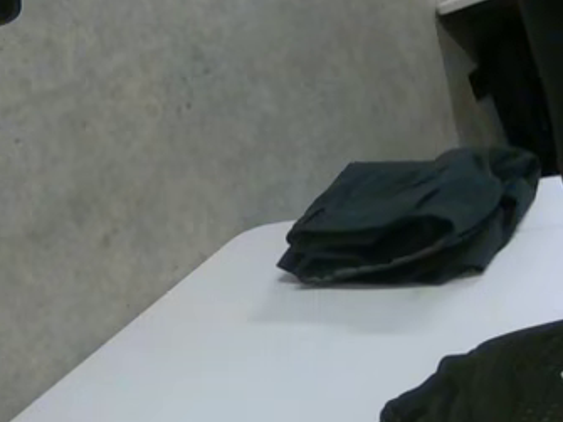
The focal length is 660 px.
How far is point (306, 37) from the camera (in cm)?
124.6
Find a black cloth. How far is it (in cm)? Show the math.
Pixel: (415, 219)
Opposite edges: (292, 227), (528, 210)
Size in the image = √((528 − 292)² + (227 − 210)²) = 237 px
Actual size ≈ 23.3 cm
Distance from the camera = focal length × actual size ÷ size in the image = 660 × 23.3 ÷ 237 = 64.9 cm
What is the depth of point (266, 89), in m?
1.126
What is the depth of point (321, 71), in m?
1.267
